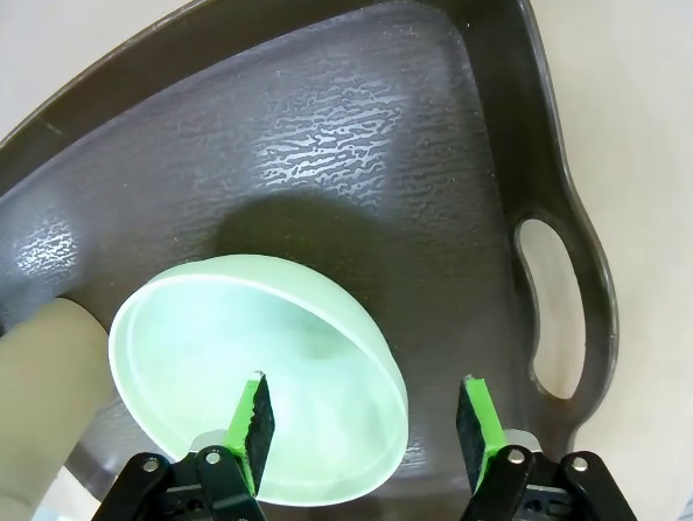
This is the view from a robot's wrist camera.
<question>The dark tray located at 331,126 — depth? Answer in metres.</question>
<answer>It's 0.146 m away.</answer>
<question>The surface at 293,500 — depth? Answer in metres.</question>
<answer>It's 0.166 m away.</answer>
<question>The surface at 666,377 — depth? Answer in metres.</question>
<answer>It's 0.154 m away.</answer>
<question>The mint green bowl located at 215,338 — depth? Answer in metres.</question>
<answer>It's 0.175 m away.</answer>
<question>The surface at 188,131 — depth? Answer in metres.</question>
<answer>It's 0.159 m away.</answer>
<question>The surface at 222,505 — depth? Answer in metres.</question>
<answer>It's 0.079 m away.</answer>
